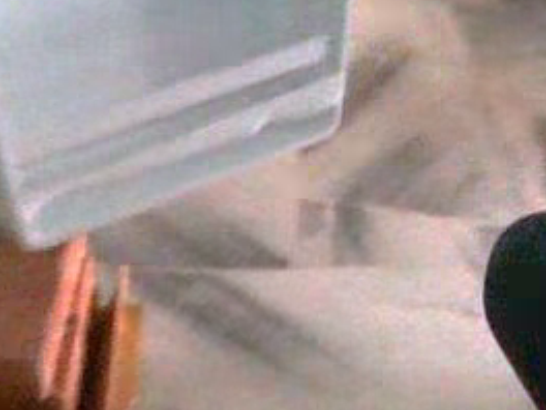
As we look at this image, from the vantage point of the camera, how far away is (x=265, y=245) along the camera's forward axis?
1.12 meters

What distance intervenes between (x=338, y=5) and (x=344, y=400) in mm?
462

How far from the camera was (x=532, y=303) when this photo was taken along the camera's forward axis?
0.10 meters

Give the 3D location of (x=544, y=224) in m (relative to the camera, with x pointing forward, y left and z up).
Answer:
(0.102, -0.031, -0.002)

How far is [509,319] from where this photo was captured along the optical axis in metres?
0.10

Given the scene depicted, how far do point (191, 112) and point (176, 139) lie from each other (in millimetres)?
33

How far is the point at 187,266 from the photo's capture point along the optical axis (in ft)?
3.58

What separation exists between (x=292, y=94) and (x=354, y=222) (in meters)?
0.42

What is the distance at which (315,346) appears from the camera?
1013 mm

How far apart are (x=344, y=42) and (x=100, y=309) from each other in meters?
0.42

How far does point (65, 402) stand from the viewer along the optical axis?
829mm

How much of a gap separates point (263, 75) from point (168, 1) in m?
0.11

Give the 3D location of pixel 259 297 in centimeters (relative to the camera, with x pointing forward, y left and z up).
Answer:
(106.1, 1.8, -11.5)

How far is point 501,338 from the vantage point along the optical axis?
10.8 cm

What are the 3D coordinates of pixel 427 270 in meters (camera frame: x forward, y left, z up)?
(1.105, -0.194, -0.083)

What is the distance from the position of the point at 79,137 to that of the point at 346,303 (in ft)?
1.51

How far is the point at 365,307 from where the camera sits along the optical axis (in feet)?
3.47

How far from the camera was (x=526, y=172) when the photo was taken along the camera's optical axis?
1.25m
